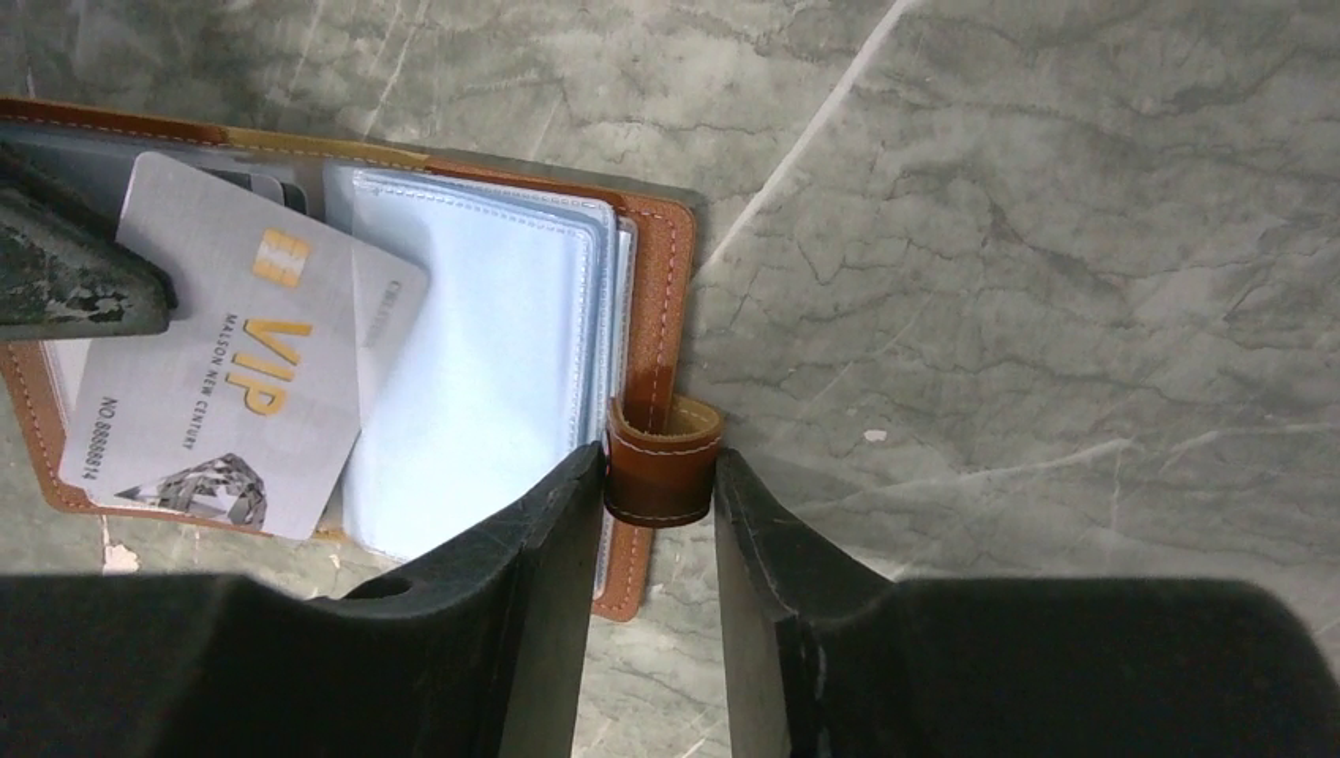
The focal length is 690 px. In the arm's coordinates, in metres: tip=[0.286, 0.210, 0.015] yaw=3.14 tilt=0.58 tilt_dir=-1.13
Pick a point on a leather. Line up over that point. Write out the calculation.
Leather: pixel (658, 496)
Where the gripper would land: (656, 461)
Gap right in the image ~ 0.006 m
Gap up in the image ~ 0.000 m
Image right, in the arm's axes = (cos(yaw), sin(yaw)) = (cos(3.14), sin(3.14)) = (-1.000, 0.002)
Image up, in the arm's axes = (-sin(yaw), cos(yaw)) = (-0.002, -1.000)
Move = gap right * image right + gap up * image up = 0.006 * (-1.000, 0.002) + 0.000 * (-0.002, -1.000) = (-0.006, 0.000) m
New position = tip + move = (0.286, 0.210) + (-0.006, 0.000) = (0.280, 0.210) m
Distance to move = sqrt((-0.006)**2 + 0.000**2) = 0.006 m
Lined up already (within 0.02 m)? 0.006 < 0.02, so yes
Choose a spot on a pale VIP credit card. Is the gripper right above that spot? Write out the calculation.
Pale VIP credit card: pixel (225, 403)
Where the gripper would land: (656, 461)
Gap right in the image ~ -0.096 m
Gap up in the image ~ 0.010 m
Image right, in the arm's axes = (cos(yaw), sin(yaw)) = (cos(3.14), sin(3.14)) = (-1.000, 0.002)
Image up, in the arm's axes = (-sin(yaw), cos(yaw)) = (-0.002, -1.000)
Move = gap right * image right + gap up * image up = -0.096 * (-1.000, 0.002) + 0.010 * (-0.002, -1.000) = (0.096, -0.010) m
New position = tip + move = (0.286, 0.210) + (0.096, -0.010) = (0.382, 0.200) m
Distance to move = sqrt(0.096**2 + (-0.010)**2) = 0.097 m
Lined up (within 0.02 m)? 0.097 >= 0.02, so no
